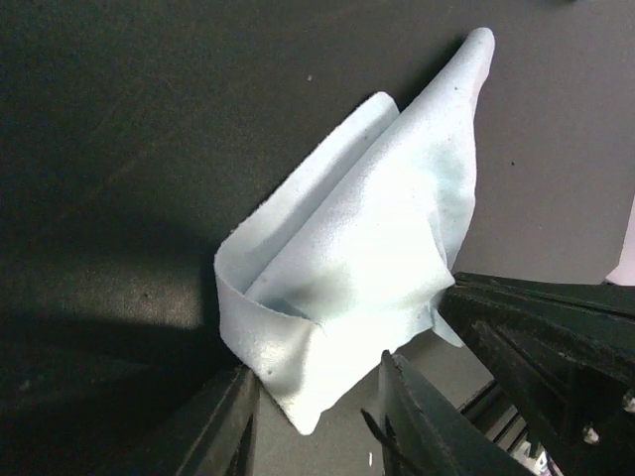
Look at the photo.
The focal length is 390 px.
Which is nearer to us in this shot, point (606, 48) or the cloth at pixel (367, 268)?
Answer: cloth at pixel (367, 268)
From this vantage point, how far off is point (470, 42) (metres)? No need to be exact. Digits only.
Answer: 0.14
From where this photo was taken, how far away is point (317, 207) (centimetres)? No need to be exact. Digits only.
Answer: 10
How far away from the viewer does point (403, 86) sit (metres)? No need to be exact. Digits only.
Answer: 0.12
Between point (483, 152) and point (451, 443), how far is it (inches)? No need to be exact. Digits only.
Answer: 6
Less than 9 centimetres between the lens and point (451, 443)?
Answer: Yes.
